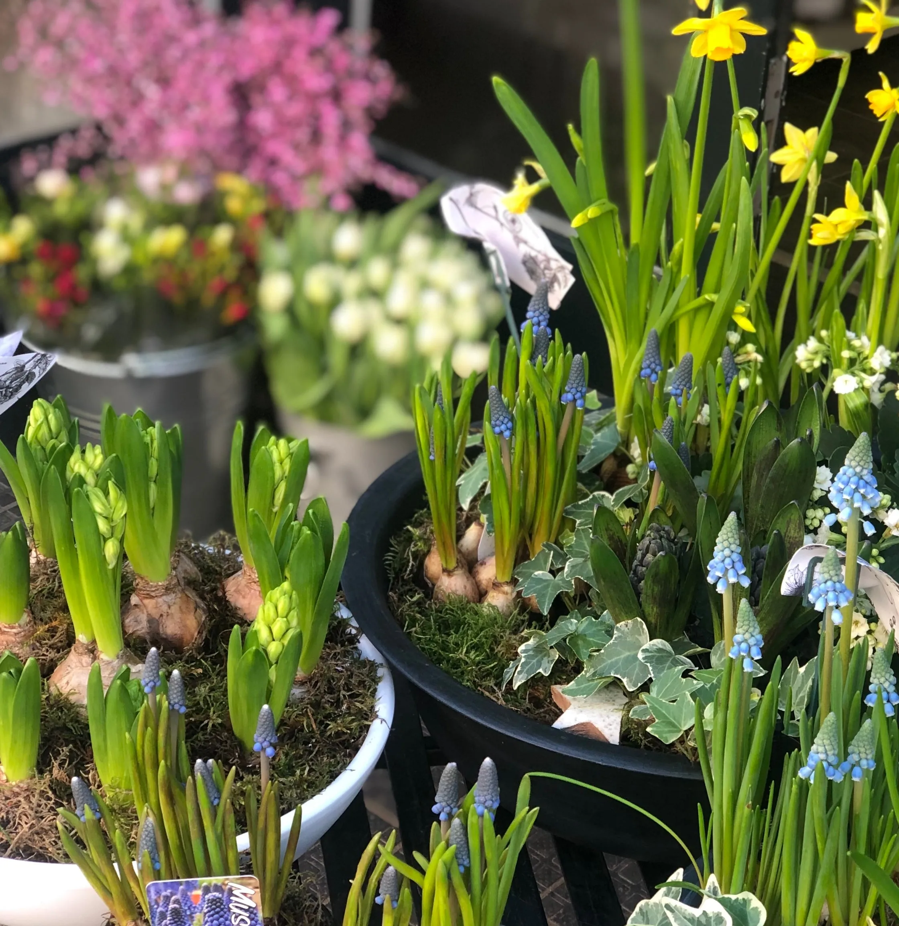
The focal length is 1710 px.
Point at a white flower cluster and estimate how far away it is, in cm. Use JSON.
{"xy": [398, 297], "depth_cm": 199.3}
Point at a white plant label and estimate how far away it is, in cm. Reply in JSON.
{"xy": [508, 238], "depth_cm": 128.6}
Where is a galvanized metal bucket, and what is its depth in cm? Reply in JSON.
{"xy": [170, 403], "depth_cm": 197.9}
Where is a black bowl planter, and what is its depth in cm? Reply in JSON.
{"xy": [509, 729], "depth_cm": 108.5}
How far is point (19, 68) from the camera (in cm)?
188.7
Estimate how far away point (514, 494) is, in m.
1.20
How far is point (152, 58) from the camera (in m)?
1.85
